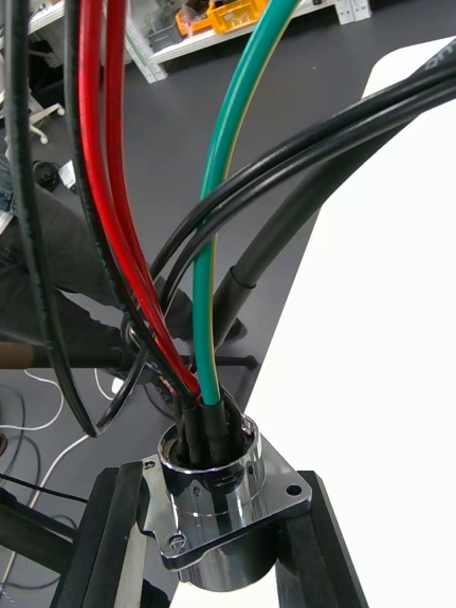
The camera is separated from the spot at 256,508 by 96 mm.
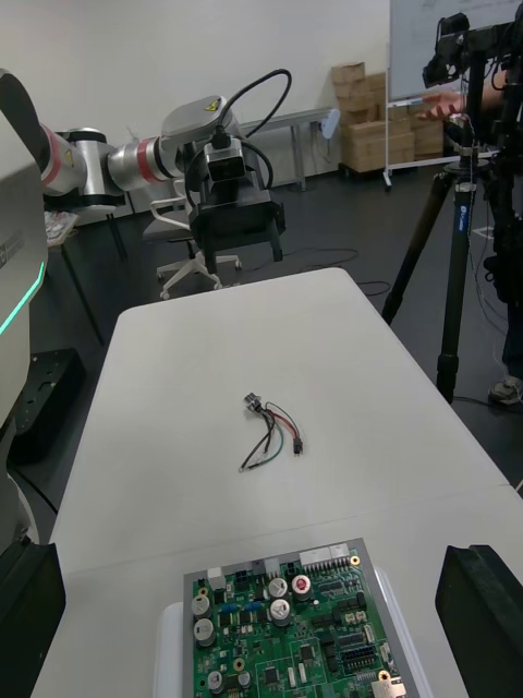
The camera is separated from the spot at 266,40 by 4364 mm.
